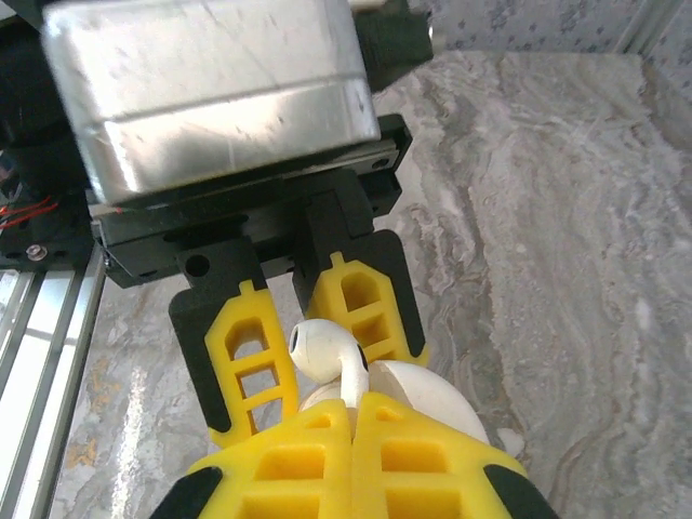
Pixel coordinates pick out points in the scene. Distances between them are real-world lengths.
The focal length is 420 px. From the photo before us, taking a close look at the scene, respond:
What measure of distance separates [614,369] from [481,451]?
328 millimetres

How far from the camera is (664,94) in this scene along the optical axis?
23.08 inches

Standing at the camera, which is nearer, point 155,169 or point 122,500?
point 155,169

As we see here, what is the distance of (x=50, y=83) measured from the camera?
0.297m

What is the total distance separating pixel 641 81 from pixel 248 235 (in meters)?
0.708

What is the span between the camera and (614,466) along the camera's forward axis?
286 millimetres

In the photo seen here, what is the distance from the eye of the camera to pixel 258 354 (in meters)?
0.112

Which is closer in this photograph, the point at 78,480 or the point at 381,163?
the point at 381,163

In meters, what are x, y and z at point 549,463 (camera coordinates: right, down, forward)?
(0.137, 0.138, 0.284)

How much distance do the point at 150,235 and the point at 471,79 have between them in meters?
0.559

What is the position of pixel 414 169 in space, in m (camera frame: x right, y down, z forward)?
(0.071, -0.096, 0.447)

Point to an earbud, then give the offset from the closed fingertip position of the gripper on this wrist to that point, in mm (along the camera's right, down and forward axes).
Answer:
[324,348], offset (-7, -13, 11)

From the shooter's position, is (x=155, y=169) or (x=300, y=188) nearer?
(x=155, y=169)

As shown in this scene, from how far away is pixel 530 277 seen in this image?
376 mm

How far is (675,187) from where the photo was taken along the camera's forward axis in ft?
1.535

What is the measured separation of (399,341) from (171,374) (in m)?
0.231

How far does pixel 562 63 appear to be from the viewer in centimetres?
61.3

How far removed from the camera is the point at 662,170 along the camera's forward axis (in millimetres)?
485
